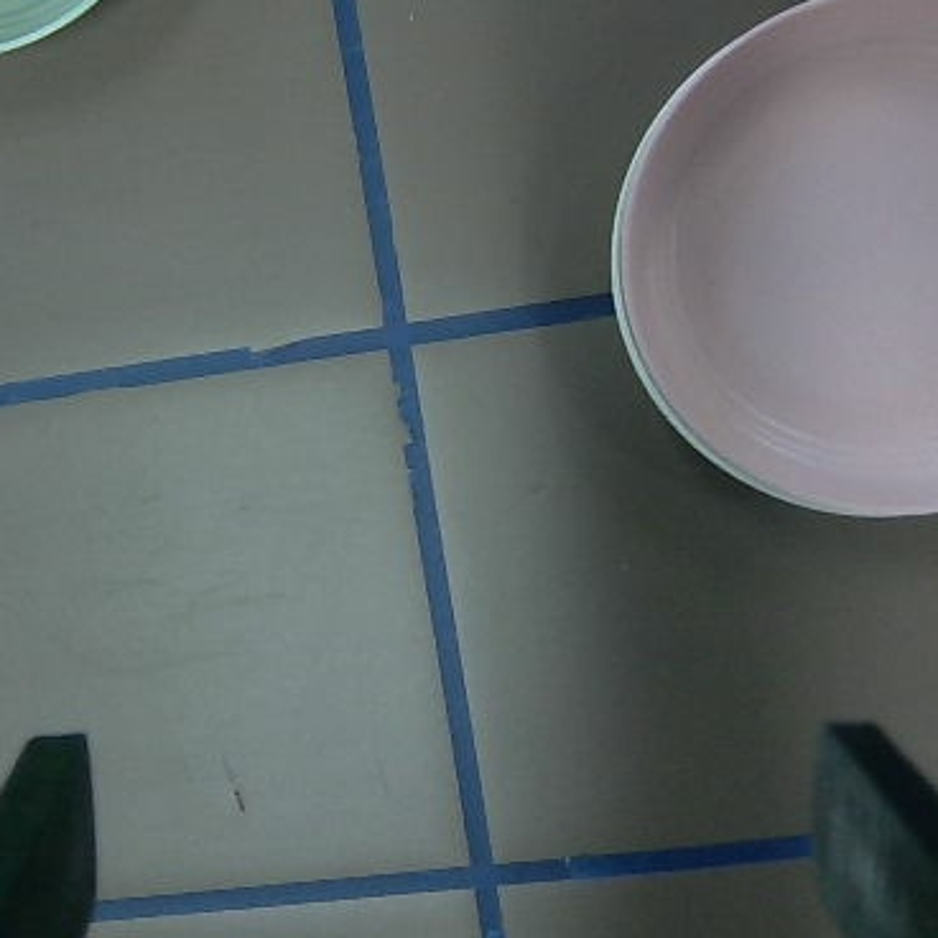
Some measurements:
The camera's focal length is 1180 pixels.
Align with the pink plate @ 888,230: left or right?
right

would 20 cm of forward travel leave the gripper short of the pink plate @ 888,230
yes

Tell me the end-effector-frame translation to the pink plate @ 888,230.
right by 20.0 cm, then up by 6.2 cm, then forward by 32.5 cm

